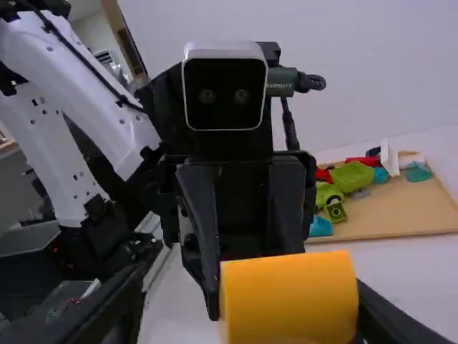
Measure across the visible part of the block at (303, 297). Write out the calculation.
Actual size ≈ 3.3 cm
Edges: (222, 297), (358, 297)
Apparent size = 358 - 222 = 136 px
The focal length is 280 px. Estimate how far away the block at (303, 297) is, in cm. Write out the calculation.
Distance = focal length · actual size / apparent size = 280 · 3.3 / 136 = 6.8 cm
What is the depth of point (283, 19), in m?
0.66
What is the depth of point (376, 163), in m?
0.58
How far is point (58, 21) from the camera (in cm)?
28.6
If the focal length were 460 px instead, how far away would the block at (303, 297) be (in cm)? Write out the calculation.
Distance = focal length · actual size / apparent size = 460 · 3.3 / 136 = 11.2 cm
